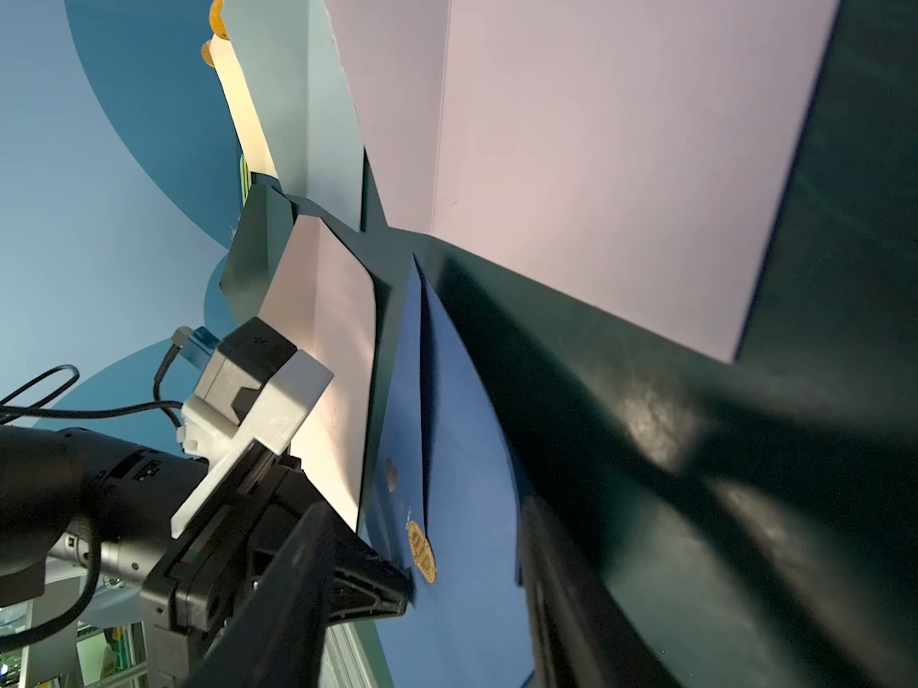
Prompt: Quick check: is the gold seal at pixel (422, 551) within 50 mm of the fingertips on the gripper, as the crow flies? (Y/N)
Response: N

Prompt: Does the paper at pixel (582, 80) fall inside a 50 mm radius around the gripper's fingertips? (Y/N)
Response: N

